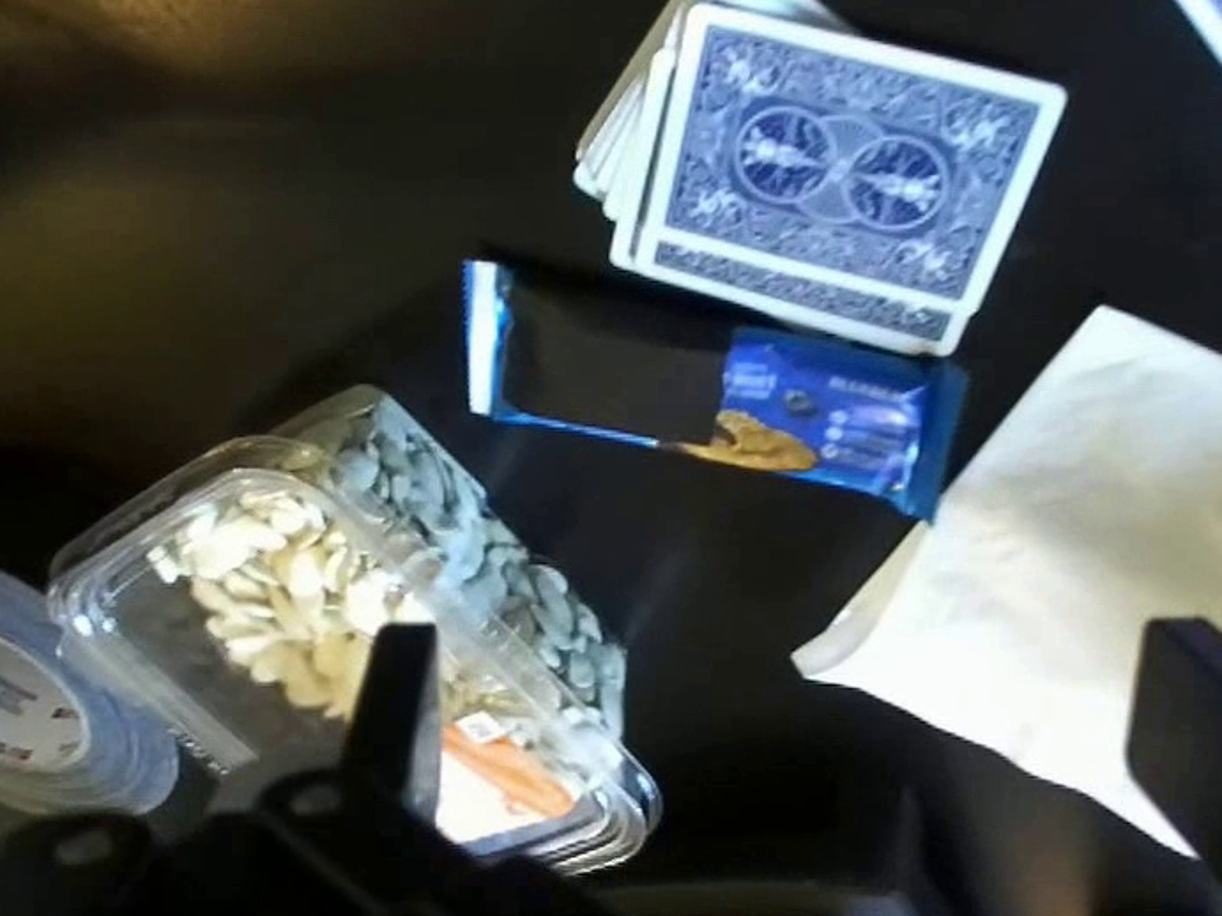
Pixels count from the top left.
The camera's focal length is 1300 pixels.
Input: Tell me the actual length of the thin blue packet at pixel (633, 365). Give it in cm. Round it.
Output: approx. 14 cm
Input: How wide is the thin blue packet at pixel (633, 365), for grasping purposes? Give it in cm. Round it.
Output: approx. 4 cm
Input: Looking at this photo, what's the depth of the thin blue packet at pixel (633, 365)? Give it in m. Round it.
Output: approx. 0.37 m
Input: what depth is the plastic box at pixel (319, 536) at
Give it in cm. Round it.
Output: approx. 37 cm
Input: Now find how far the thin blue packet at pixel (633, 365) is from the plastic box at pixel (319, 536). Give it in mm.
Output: approx. 103 mm
